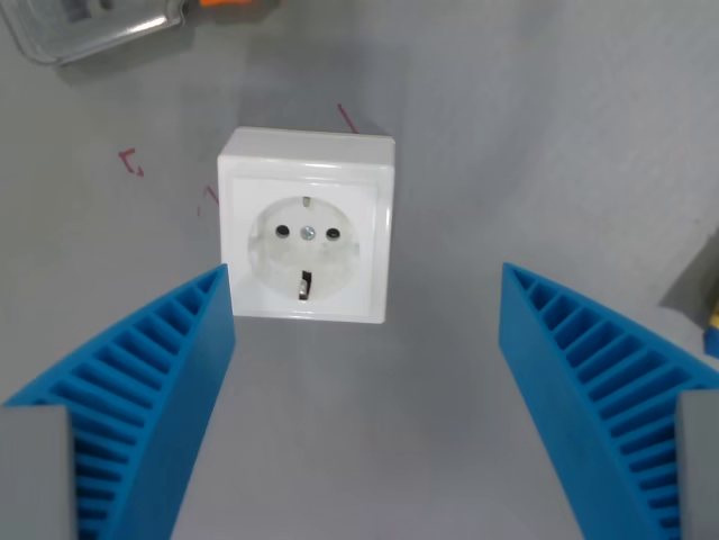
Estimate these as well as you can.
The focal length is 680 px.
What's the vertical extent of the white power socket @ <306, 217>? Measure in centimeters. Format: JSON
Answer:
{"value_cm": 5.0}
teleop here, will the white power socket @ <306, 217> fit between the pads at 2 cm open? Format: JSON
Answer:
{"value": false}
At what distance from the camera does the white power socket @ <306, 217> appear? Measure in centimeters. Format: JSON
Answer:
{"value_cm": 24.8}
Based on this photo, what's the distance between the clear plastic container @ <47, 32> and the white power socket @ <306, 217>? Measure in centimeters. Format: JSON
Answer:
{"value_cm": 11.4}
